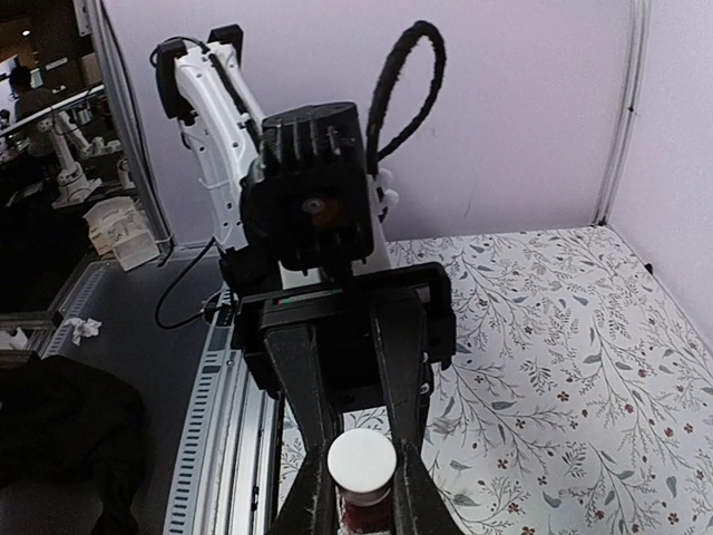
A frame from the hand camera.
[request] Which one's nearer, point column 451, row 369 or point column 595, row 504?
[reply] point column 595, row 504
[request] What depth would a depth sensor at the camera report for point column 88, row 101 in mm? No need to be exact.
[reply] 693 mm
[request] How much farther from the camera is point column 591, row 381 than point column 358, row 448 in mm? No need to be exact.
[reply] 378 mm
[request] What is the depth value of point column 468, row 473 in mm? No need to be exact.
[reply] 385 mm
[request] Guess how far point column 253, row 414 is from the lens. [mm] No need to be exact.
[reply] 468 mm
